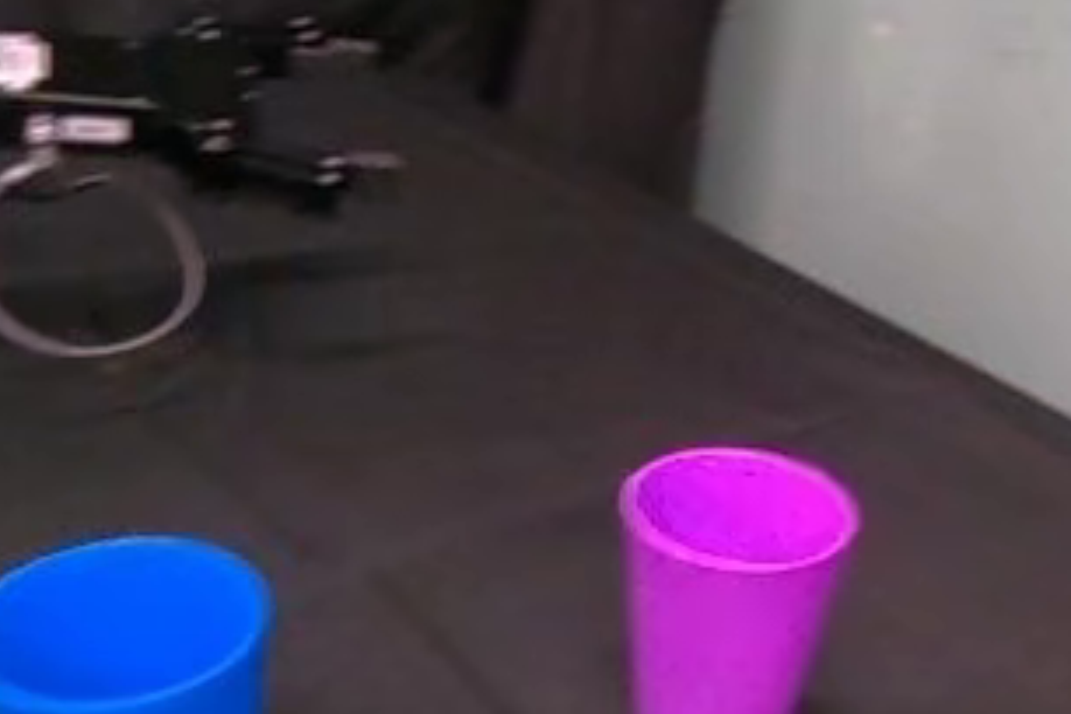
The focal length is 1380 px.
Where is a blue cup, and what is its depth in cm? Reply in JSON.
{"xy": [113, 652], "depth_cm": 34.1}
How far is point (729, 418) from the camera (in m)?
0.61
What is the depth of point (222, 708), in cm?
30.3
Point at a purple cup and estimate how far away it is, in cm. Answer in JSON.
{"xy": [736, 530], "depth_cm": 41.9}
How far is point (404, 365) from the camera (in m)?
0.61
